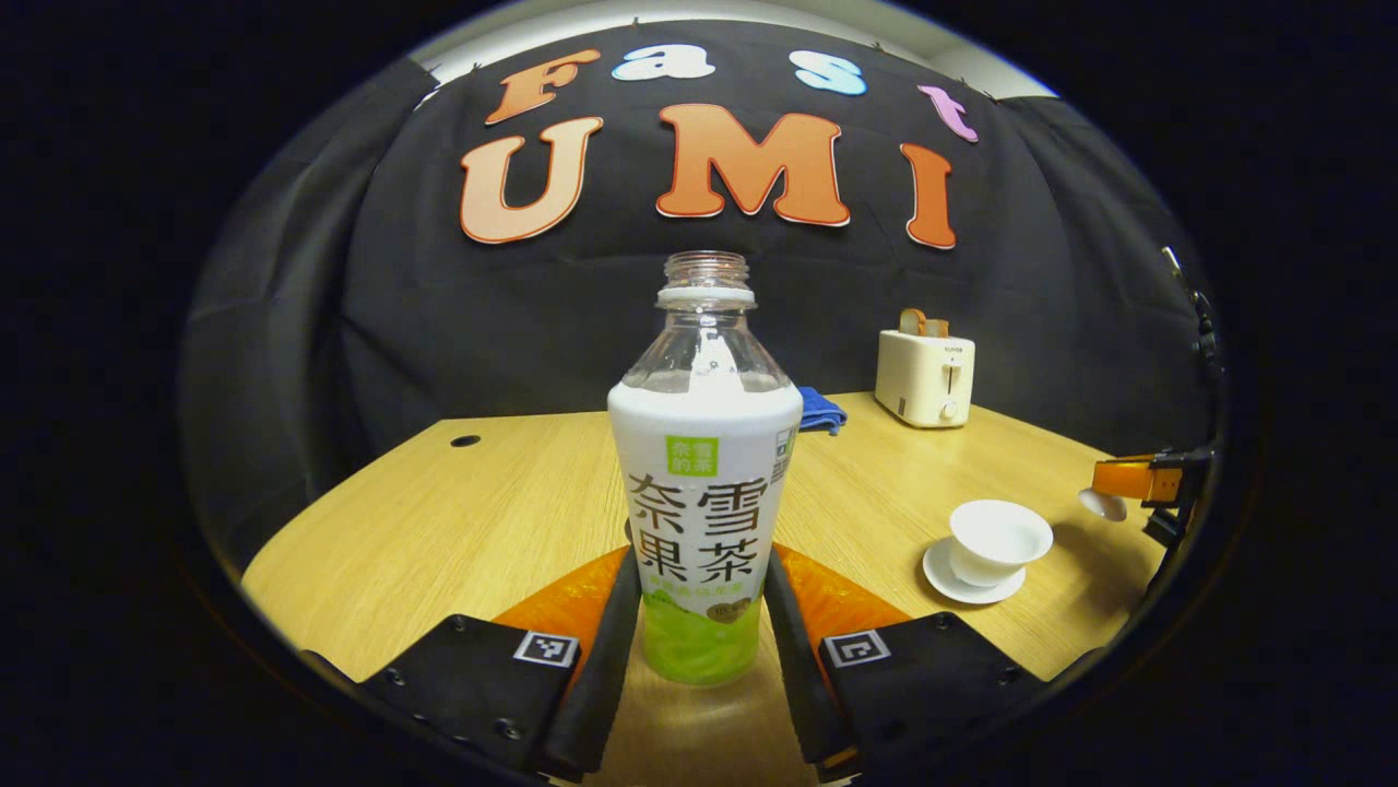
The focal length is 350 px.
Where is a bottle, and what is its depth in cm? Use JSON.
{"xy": [706, 400], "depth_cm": 8.8}
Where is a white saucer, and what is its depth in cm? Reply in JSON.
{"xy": [954, 588], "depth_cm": 16.1}
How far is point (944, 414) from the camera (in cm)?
48.6
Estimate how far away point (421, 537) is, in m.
0.26
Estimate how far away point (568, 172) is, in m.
0.48
